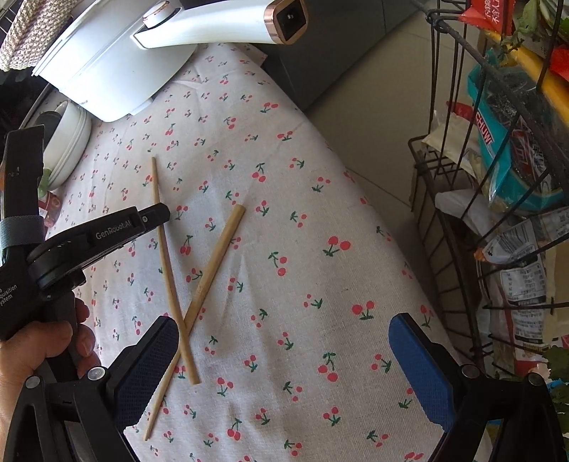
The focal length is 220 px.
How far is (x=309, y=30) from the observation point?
405 mm

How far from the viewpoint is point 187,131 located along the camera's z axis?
259 mm

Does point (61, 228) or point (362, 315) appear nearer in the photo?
point (362, 315)

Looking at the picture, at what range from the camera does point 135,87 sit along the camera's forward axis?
267mm

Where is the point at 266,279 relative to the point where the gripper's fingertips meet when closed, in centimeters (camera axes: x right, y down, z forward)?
(-1.5, -0.8, 5.3)

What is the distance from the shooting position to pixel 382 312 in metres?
0.15

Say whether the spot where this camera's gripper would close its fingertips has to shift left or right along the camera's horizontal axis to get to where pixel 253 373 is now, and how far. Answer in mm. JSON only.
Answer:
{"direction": "left", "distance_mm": 24}

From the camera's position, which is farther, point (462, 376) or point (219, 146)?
point (219, 146)

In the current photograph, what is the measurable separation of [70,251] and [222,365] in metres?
0.13

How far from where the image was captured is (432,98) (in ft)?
0.62

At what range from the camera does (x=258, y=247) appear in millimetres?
191

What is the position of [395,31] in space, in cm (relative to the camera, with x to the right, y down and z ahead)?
(37.0, -70.4, 62.3)

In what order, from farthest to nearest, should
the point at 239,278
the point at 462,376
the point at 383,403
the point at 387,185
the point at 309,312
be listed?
1. the point at 387,185
2. the point at 239,278
3. the point at 309,312
4. the point at 383,403
5. the point at 462,376

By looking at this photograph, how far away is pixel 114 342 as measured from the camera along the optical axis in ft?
0.70

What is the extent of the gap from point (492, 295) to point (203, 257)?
9.94 inches

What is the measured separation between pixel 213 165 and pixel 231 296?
122 millimetres

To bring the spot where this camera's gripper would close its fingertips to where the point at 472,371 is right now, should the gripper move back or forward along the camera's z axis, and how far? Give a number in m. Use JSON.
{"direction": "back", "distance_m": 0.058}

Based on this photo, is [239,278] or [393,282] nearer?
[393,282]

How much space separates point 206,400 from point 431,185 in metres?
0.31

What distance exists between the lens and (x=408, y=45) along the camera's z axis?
1.974ft

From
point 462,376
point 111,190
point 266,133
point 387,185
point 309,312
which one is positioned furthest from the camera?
point 387,185

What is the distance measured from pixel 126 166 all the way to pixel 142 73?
0.419 feet

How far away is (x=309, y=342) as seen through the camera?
0.16 meters

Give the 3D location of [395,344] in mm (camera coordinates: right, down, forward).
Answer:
(50, 48, 105)

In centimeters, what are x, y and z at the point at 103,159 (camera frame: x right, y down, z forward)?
(-27.1, -11.8, 30.8)

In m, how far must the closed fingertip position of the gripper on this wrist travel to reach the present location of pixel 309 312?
0.04
